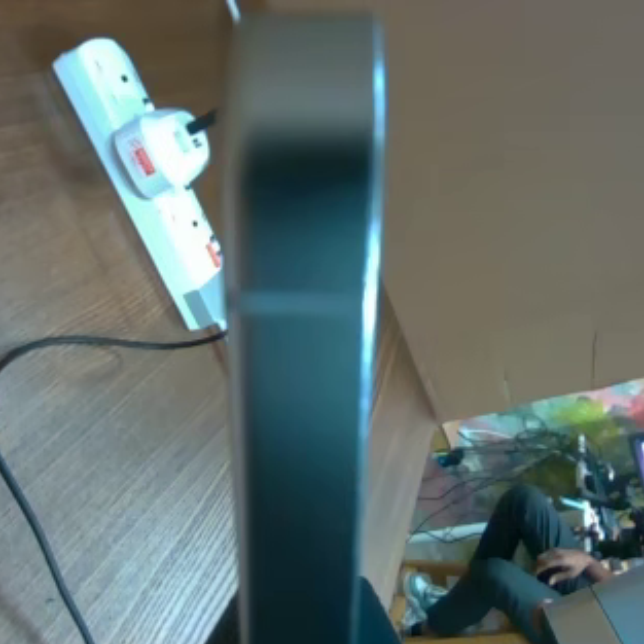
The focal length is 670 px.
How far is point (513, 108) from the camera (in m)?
0.714
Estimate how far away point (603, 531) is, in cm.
203.0
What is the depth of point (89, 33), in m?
0.471
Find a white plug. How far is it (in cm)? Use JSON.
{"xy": [163, 151], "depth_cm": 42.4}
